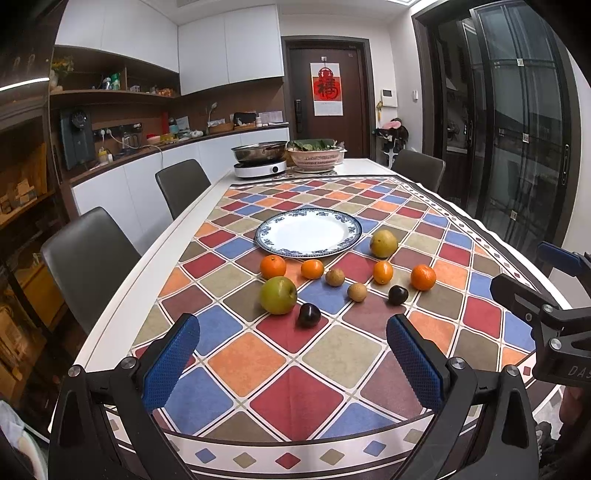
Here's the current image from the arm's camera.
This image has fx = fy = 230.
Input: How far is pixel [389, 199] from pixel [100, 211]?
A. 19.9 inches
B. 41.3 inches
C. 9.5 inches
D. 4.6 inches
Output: B.
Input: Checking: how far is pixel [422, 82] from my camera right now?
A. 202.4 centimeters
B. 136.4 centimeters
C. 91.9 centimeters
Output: B.
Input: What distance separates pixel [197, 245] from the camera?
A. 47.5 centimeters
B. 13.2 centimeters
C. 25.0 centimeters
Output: A.
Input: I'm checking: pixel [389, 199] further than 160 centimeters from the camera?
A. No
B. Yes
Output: A.
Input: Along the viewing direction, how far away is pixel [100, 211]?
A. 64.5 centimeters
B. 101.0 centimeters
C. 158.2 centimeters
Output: A.
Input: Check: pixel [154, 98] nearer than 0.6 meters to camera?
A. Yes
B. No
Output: B.
